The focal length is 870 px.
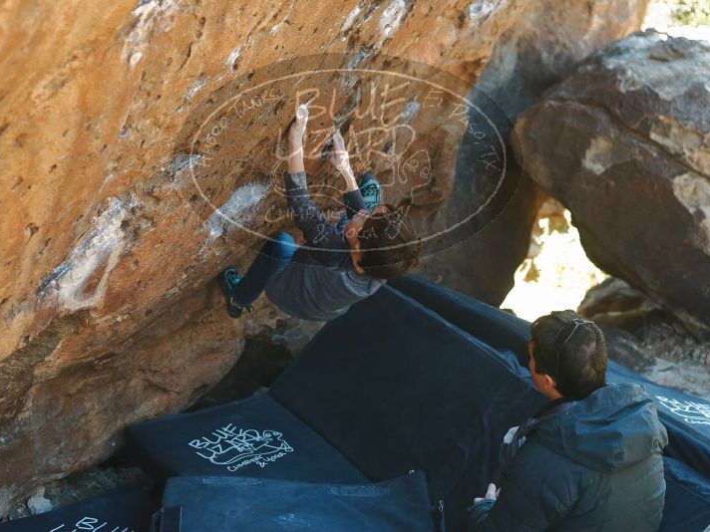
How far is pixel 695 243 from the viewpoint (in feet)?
14.2

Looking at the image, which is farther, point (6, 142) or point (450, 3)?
point (450, 3)

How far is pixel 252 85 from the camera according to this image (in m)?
2.45

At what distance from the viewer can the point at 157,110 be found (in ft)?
7.09

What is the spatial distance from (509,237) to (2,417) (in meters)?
3.26

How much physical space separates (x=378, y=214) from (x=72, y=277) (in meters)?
0.95

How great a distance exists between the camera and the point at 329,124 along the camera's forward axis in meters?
3.17

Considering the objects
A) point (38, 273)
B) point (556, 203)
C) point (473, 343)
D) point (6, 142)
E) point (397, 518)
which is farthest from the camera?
point (556, 203)

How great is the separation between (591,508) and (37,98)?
5.25ft

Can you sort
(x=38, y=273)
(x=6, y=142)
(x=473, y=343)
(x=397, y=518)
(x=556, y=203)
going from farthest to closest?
(x=556, y=203)
(x=473, y=343)
(x=397, y=518)
(x=38, y=273)
(x=6, y=142)

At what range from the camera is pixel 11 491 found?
317cm

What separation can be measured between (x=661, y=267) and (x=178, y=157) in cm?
290

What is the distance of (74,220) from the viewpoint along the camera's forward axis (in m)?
2.26

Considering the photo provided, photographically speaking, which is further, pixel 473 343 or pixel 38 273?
pixel 473 343

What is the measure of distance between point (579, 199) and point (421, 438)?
1.92m

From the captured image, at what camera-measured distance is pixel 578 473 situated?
2127 mm

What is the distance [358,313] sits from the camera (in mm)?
3924

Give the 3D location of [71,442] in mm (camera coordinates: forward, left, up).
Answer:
(3396, 1106, -690)

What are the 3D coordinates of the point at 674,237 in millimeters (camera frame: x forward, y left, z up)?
(4387, -1601, 142)

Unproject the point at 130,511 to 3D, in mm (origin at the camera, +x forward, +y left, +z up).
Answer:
(3228, 833, -911)

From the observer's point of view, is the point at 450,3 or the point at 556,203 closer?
the point at 450,3

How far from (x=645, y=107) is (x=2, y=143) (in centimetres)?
342

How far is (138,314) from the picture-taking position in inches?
121
